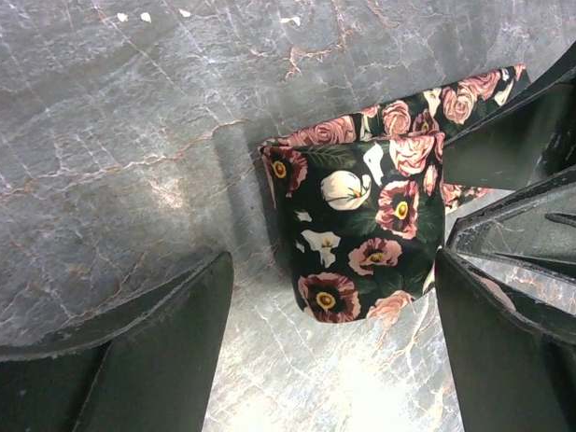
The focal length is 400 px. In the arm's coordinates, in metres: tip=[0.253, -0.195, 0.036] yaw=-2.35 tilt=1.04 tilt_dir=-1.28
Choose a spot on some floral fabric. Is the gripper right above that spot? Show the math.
Floral fabric: at (364, 199)
Going straight down, the gripper lands at: (331, 259)
Offset right in the image ≈ -0.001 m
Offset up in the image ≈ 0.023 m
Image right, in the arm's axes = (cos(yaw), sin(yaw)) = (cos(-2.35), sin(-2.35)) = (-0.703, -0.711)
Image up, in the arm's axes = (-sin(yaw), cos(yaw)) = (0.711, -0.703)
Move = offset right × image right + offset up × image up = -0.001 × (-0.703, -0.711) + 0.023 × (0.711, -0.703) = (0.017, -0.015) m
New position = tip + move = (0.253, -0.195) + (0.017, -0.015) = (0.270, -0.210) m
Distance to move = √(0.017² + (-0.015)²) = 0.023 m
Lined up (within 0.02 m)? 0.023 ≥ 0.02, so no
